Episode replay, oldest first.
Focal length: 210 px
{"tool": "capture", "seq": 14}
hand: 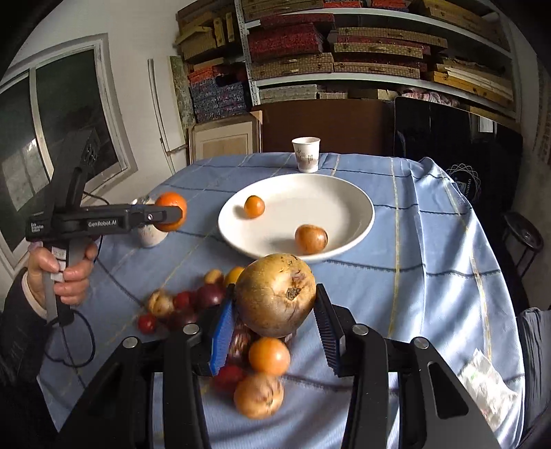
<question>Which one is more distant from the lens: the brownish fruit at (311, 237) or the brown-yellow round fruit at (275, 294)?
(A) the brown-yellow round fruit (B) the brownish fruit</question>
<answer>B</answer>
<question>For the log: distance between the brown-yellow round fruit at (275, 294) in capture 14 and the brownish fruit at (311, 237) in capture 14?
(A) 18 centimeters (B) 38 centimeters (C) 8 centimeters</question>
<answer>A</answer>
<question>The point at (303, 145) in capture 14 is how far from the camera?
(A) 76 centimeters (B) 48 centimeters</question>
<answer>B</answer>
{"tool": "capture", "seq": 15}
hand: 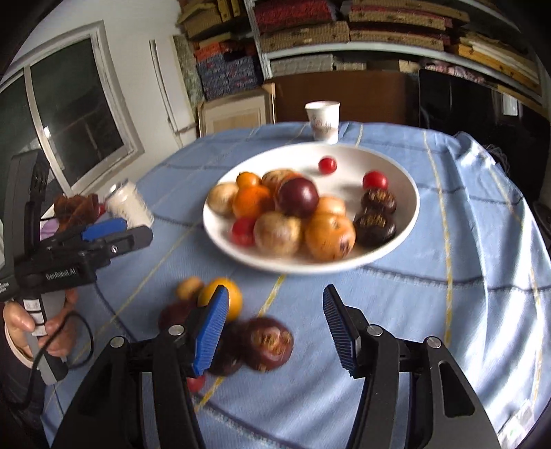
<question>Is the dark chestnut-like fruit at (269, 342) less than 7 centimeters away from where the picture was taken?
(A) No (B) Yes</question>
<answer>A</answer>
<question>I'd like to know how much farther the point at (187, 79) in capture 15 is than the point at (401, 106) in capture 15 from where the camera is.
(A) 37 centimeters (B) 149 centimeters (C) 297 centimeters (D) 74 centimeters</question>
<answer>A</answer>
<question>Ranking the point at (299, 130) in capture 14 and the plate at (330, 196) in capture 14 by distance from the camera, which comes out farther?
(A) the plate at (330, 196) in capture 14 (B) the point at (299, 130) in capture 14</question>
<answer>B</answer>
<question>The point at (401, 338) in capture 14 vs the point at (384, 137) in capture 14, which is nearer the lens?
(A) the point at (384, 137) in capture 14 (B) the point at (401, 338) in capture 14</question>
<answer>B</answer>
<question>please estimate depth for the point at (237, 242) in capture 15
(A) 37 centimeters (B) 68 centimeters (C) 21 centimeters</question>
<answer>C</answer>
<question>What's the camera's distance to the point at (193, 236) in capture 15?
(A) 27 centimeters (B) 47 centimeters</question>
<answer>A</answer>
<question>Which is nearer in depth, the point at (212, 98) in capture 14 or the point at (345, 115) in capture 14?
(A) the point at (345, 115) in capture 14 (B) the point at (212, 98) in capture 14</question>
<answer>A</answer>
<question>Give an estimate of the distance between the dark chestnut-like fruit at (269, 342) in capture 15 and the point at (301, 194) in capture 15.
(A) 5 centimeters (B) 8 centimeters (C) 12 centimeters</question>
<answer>C</answer>
